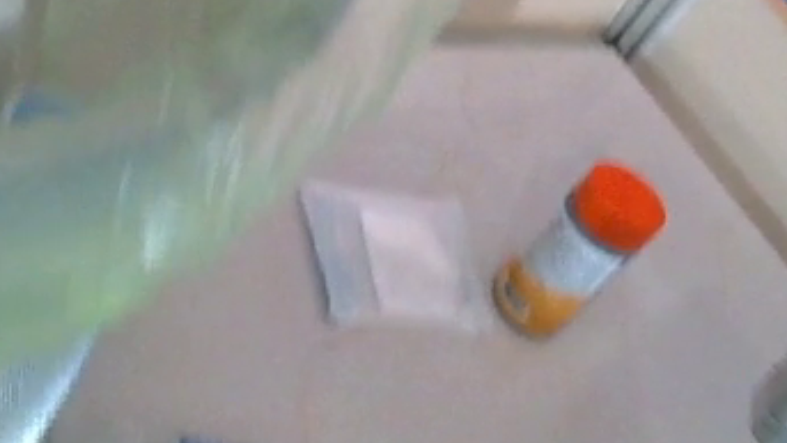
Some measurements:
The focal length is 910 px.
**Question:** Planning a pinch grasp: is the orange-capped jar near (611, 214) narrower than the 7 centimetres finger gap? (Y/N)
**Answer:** Y.

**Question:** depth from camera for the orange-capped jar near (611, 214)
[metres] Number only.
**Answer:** 0.488

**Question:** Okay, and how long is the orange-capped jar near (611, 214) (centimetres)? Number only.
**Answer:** 11.7

